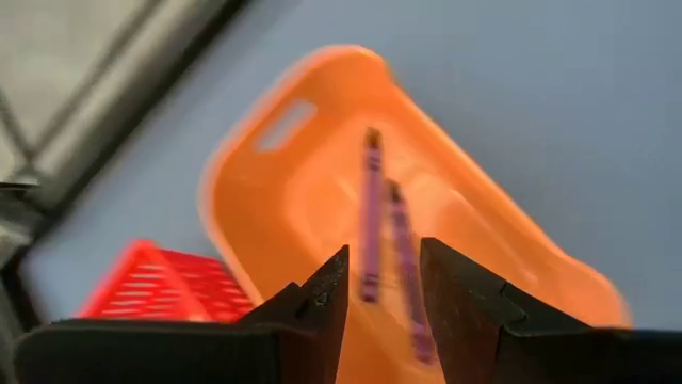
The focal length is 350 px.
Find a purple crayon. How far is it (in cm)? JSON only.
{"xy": [422, 341], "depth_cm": 17.4}
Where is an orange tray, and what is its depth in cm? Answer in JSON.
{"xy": [280, 204], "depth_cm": 20.0}
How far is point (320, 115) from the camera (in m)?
0.176
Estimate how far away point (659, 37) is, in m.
0.158
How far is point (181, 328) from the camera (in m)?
0.035
